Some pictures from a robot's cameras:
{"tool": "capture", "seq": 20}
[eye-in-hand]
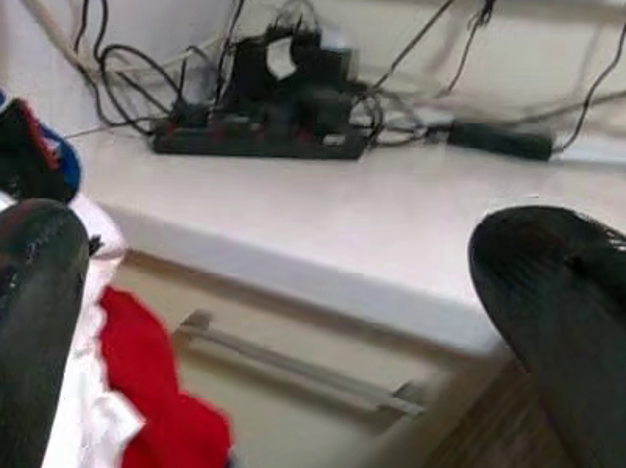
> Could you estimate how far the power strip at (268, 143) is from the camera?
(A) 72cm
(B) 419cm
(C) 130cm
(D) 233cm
A
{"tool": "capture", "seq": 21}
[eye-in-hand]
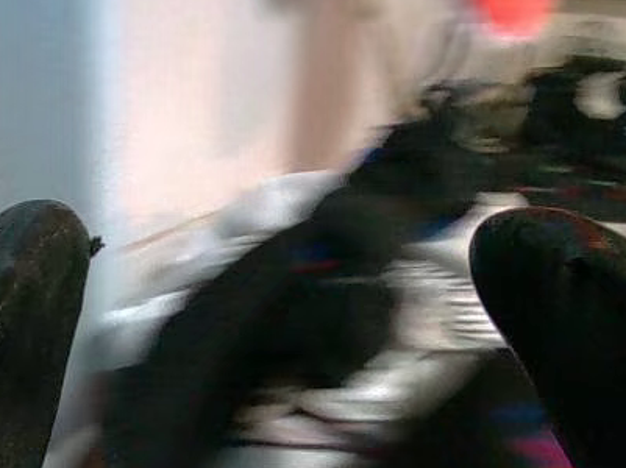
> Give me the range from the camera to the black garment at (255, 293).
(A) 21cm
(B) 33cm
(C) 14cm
A
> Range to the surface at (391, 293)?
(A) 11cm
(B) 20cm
B
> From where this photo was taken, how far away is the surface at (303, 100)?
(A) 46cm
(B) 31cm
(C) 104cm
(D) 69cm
A
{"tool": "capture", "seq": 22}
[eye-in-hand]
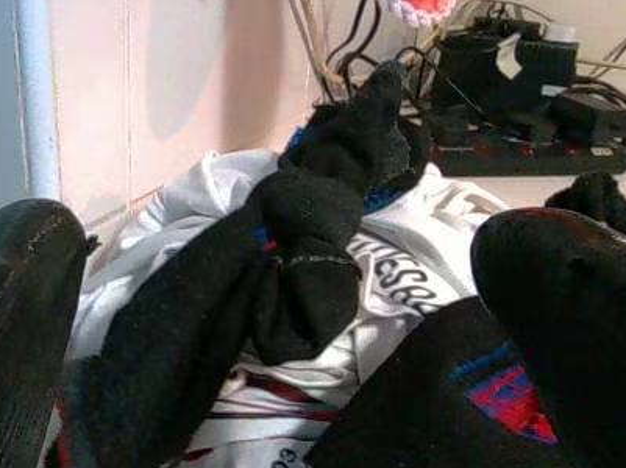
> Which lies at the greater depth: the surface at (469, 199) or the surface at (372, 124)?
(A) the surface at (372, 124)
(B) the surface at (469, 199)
B
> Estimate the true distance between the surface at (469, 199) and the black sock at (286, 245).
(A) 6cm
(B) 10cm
B
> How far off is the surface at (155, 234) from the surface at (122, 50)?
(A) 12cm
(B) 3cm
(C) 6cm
A
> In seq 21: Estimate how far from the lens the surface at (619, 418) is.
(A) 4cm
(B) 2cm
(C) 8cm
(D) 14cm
C
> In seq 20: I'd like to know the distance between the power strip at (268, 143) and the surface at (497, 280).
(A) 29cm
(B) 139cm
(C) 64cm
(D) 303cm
C
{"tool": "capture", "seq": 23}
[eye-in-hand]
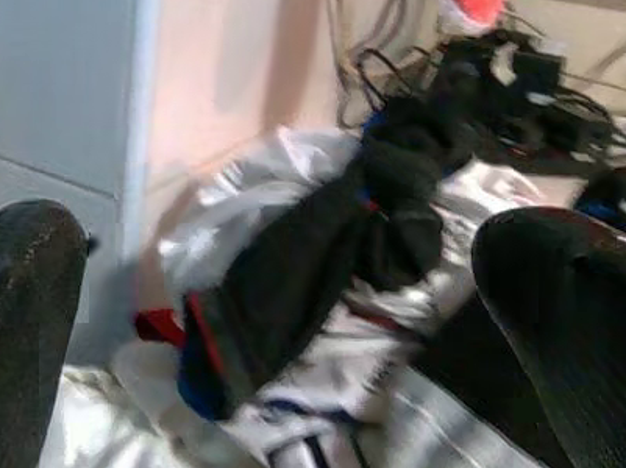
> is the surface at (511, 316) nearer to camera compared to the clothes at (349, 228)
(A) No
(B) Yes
B
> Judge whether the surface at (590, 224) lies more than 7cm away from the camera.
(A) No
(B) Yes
B
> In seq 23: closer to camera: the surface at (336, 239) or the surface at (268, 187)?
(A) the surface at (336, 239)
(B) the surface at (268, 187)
A
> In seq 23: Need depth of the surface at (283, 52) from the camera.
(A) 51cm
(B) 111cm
A
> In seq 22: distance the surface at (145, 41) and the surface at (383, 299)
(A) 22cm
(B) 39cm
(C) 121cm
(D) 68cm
A
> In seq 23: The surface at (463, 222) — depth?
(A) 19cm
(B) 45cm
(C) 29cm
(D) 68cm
C
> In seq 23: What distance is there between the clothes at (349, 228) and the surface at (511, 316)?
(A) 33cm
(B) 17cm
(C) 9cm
B
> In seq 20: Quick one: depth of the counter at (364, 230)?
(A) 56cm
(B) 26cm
A
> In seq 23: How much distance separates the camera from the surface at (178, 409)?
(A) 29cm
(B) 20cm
A
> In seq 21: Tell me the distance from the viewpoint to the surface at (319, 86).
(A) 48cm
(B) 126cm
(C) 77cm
A
